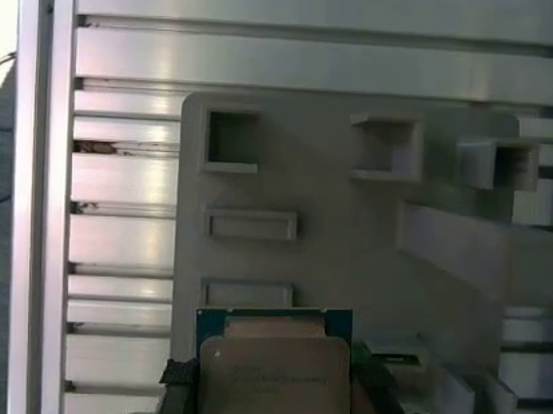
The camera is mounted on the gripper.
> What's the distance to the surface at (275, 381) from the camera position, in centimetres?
Approximately 14.6cm.
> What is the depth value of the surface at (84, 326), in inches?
Approximately 13.6in.
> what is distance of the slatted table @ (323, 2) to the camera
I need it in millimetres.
Approximately 333mm.
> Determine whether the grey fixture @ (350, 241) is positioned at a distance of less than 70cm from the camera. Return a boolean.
True
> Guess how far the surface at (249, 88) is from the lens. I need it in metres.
Approximately 0.335m.
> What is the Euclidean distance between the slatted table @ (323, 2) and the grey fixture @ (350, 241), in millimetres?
Approximately 154mm.
